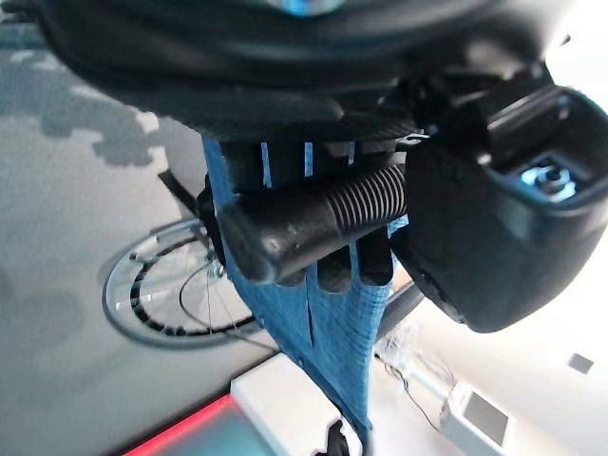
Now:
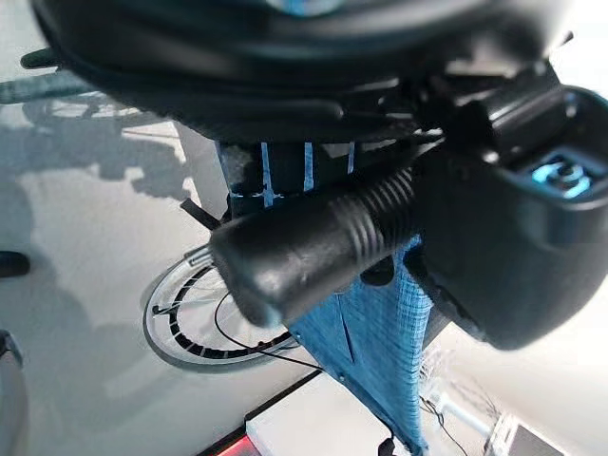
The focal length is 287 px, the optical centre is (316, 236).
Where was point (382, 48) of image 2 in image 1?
on the gripper
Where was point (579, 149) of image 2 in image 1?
on the gripper
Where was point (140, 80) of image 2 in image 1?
on the gripper
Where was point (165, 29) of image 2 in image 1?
on the gripper
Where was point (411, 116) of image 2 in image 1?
on the gripper
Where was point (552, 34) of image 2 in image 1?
on the gripper
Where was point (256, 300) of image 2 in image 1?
on the gripper
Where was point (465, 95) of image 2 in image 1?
on the gripper
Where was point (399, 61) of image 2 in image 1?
on the gripper
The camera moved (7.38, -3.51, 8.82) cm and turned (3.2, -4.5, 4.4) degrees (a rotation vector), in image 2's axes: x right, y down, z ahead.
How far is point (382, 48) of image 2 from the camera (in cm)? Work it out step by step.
Same point in image 1: it moves with the camera, so can't triangulate
Depth ≈ 4.9 cm
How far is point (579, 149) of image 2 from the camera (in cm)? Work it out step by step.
Same point in image 1: it moves with the camera, so can't triangulate
Depth ≈ 5.6 cm
